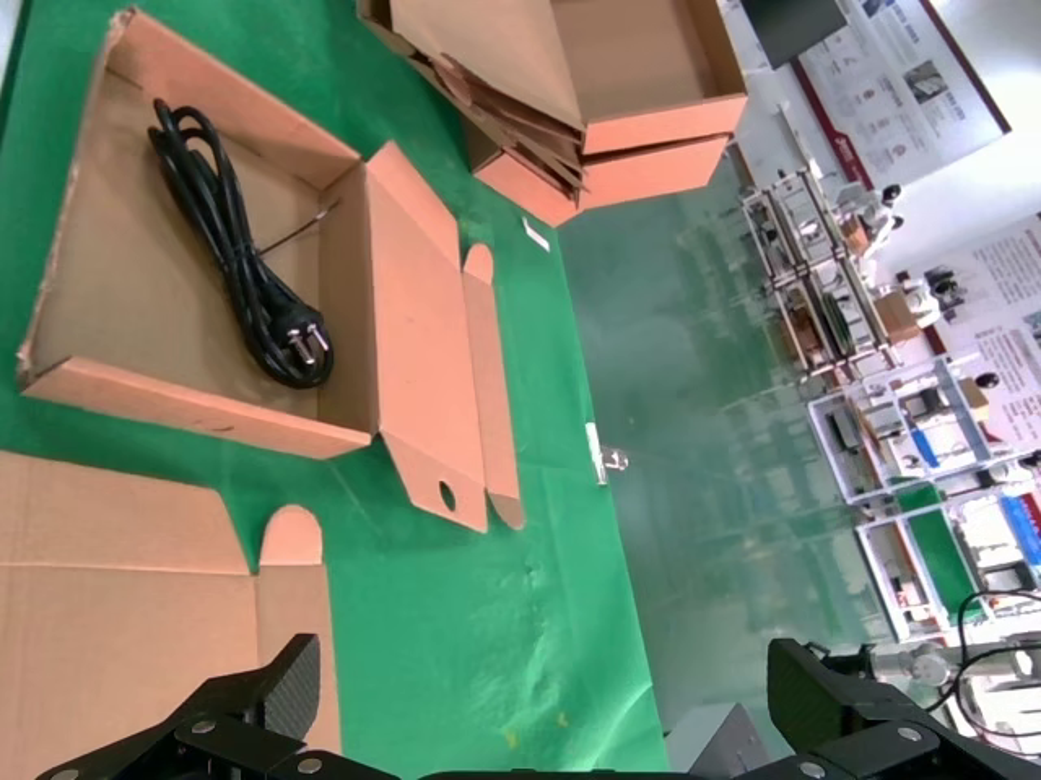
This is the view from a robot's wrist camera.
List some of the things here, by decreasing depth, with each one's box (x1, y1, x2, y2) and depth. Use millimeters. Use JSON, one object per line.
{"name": "white poster board", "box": [794, 0, 1010, 187], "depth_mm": 5328}
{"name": "white poster board", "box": [906, 216, 1041, 448], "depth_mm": 4965}
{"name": "brown cardboard box", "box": [841, 216, 870, 255], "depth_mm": 4686}
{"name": "metal shelf rack", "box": [742, 171, 899, 380], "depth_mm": 4558}
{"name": "metal shelf rack", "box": [808, 356, 1023, 507], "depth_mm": 4479}
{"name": "brown cardboard box", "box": [960, 377, 989, 424], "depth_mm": 4315}
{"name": "brown cardboard box", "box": [875, 291, 921, 344], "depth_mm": 4291}
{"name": "metal shelf rack", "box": [856, 488, 1039, 642], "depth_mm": 3816}
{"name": "brown cardboard box", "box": [358, 0, 747, 226], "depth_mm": 638}
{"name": "black power cable", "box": [148, 99, 333, 390], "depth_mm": 401}
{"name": "brown cardboard box", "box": [20, 10, 486, 530], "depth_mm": 366}
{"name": "brown cardboard box", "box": [0, 453, 340, 780], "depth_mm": 296}

